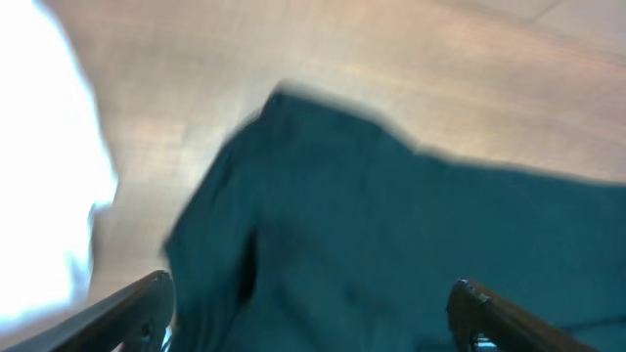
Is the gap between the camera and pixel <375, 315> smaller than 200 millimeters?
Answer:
No
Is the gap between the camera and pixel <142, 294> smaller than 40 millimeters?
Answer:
No
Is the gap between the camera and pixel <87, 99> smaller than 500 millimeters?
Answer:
Yes
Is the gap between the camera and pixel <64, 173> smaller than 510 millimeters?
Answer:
Yes
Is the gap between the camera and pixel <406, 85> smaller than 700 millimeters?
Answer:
Yes
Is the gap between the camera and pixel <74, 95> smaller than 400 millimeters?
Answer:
Yes
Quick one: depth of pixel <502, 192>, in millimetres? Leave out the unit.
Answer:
386
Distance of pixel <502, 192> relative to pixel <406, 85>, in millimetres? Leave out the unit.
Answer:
176
